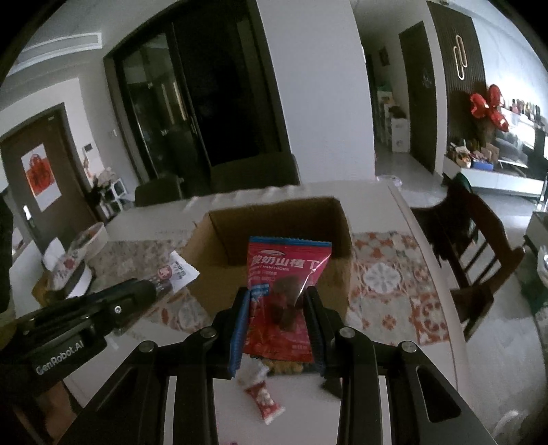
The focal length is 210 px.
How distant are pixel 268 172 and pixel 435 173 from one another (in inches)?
96.73

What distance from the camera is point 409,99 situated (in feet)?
7.444

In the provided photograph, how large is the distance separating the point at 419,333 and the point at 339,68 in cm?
140.2

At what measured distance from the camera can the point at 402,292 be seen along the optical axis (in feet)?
1.047

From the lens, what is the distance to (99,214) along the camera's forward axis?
1735 millimetres

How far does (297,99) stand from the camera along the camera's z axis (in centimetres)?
114.4

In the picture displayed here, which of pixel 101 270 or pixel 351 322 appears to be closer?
pixel 351 322

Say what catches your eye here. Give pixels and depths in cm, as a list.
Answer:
- small red-and-white candy wrapper (264, 401): 21.5 cm
- white bowl (96, 244): 67.2 cm
- dark green snack packet (284, 367): 25.8 cm

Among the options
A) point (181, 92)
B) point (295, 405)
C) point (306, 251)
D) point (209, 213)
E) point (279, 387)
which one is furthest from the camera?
point (181, 92)

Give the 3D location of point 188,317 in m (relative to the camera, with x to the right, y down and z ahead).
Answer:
(-0.177, 0.161, 0.370)

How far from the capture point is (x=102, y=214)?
69.02 inches

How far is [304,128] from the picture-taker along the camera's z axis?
1.267m

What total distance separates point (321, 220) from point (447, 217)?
0.490 metres

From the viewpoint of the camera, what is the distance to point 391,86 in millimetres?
2713

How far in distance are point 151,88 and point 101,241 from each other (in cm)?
146.4

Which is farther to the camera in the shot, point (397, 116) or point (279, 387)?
point (397, 116)

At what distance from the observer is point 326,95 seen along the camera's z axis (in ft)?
3.606

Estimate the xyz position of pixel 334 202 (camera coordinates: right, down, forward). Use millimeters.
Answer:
(90, -52, 323)
